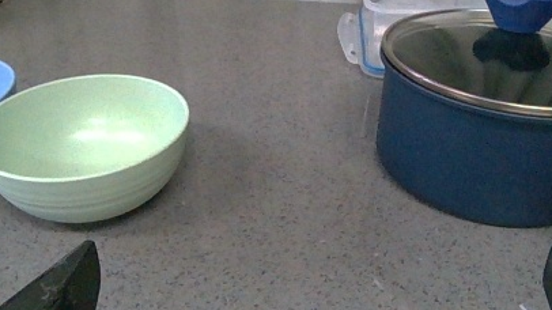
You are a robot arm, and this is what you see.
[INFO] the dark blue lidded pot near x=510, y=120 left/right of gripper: right
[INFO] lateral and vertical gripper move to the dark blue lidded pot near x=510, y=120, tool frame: 13 centimetres right and 8 centimetres down
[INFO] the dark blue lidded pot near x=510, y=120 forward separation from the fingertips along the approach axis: 19 centimetres
